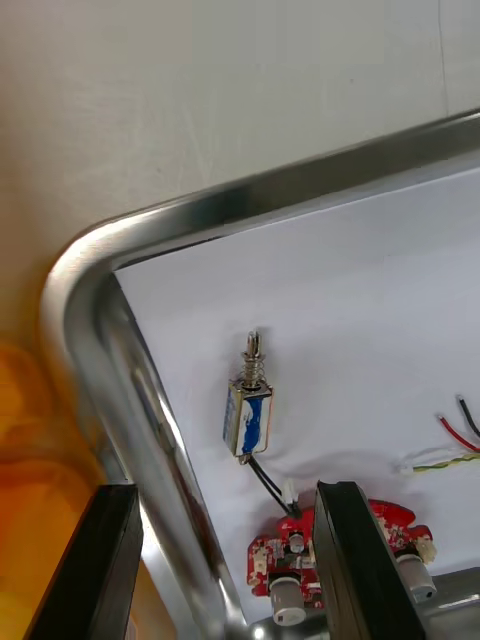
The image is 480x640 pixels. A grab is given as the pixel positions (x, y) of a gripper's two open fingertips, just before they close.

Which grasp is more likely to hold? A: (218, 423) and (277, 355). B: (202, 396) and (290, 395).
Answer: B

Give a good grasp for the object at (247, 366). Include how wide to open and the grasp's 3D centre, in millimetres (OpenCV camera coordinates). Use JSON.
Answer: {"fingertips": [[199, 389], [293, 390]], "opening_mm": 41, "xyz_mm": [7, 34, 169]}

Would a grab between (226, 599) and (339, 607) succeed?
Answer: Yes

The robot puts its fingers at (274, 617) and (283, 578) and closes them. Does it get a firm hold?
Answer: Yes

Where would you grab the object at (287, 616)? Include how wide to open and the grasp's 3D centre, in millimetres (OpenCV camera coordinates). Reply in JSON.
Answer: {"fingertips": [[247, 615], [330, 583]], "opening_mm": 45, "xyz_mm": [29, 145, 195]}

